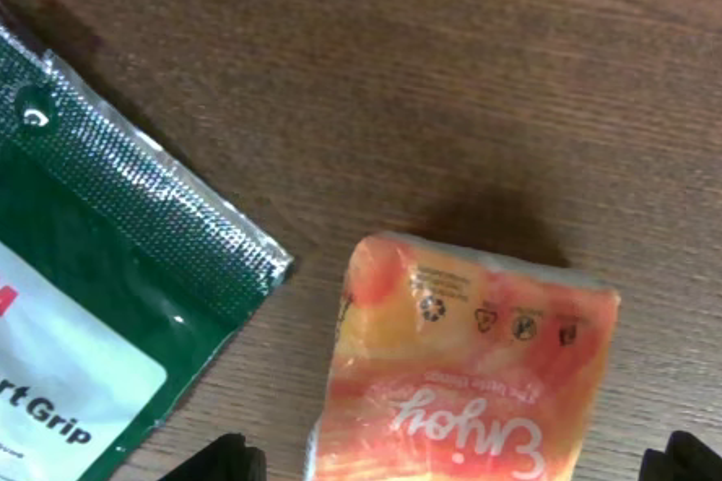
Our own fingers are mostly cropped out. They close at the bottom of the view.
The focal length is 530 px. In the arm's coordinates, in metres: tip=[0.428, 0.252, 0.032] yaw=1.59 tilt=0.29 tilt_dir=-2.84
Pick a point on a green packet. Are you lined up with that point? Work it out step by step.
Green packet: pixel (91, 270)
Where the gripper would land: (423, 452)
Error right in the image ≈ -0.083 m
Error up in the image ≈ 0.030 m
Image right, in the arm's axes = (cos(yaw), sin(yaw)) = (cos(1.59), sin(1.59)) = (-0.019, 1.000)
Image up, in the arm's axes = (-sin(yaw), cos(yaw)) = (-1.000, -0.019)
Move = error right × image right + error up × image up = -0.083 × (-0.019, 1.000) + 0.030 × (-1.000, -0.019) = (-0.028, -0.084) m
Target = tip + move = (0.428, 0.252) + (-0.028, -0.084) = (0.400, 0.168) m
Length of the move = √((-0.028)² + (-0.084)²) = 0.089 m
Lined up (within 0.02 m)? 0.089 ≥ 0.02, so no
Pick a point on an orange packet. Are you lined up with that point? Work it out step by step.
Orange packet: pixel (475, 330)
Where the gripper would land: (423, 452)
Error right in the image ≈ 0.009 m
Error up in the image ≈ 0.024 m
Image right, in the arm's axes = (cos(yaw), sin(yaw)) = (cos(1.59), sin(1.59)) = (-0.019, 1.000)
Image up, in the arm's axes = (-sin(yaw), cos(yaw)) = (-1.000, -0.019)
Move = error right × image right + error up × image up = 0.009 × (-0.019, 1.000) + 0.024 × (-1.000, -0.019) = (-0.024, 0.009) m
Target = tip + move = (0.428, 0.252) + (-0.024, 0.009) = (0.404, 0.261) m
Length of the move = √((-0.024)² + 0.009²) = 0.026 m
Lined up (within 0.02 m)? 0.026 ≥ 0.02, so no
